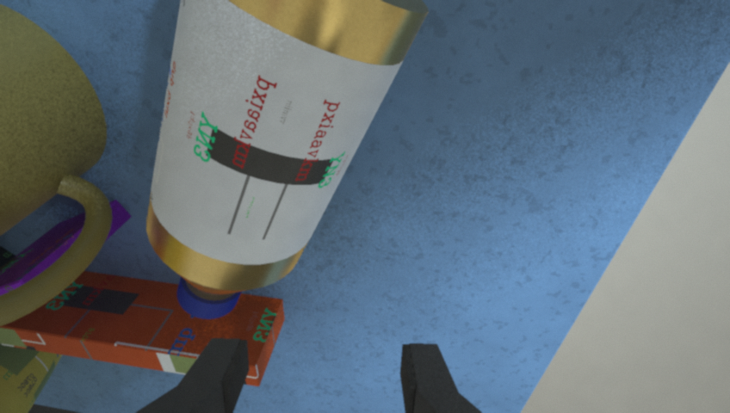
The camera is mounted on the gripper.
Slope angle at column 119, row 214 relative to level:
90 degrees
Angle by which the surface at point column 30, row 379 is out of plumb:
10 degrees
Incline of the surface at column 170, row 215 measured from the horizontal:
28 degrees
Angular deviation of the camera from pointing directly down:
36 degrees
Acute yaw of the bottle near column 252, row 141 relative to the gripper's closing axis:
67 degrees
